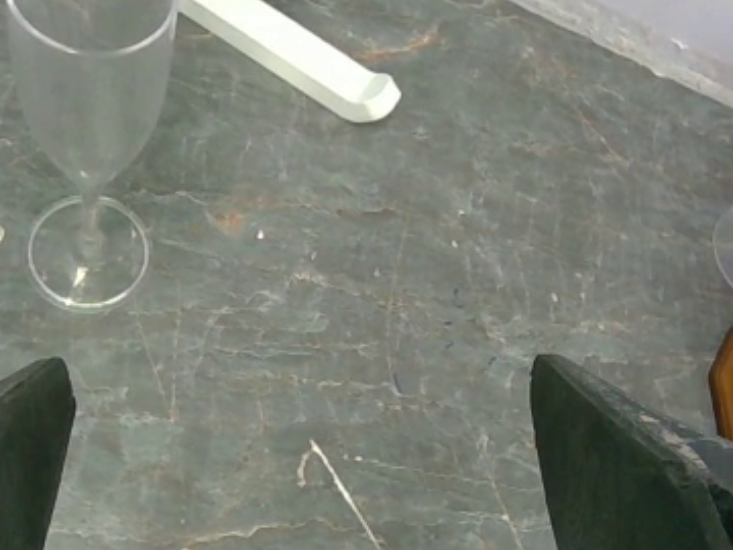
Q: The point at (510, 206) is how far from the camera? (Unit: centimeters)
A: 52.8 cm.
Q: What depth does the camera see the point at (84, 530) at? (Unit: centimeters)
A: I'd estimate 37.1 cm.
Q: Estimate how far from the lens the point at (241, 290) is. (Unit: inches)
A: The depth is 17.5 in.
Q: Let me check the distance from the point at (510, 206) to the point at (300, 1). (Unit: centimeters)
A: It comes to 19.8 cm.
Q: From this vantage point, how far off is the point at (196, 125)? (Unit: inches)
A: Its depth is about 18.7 in.
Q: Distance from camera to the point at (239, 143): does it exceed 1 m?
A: no
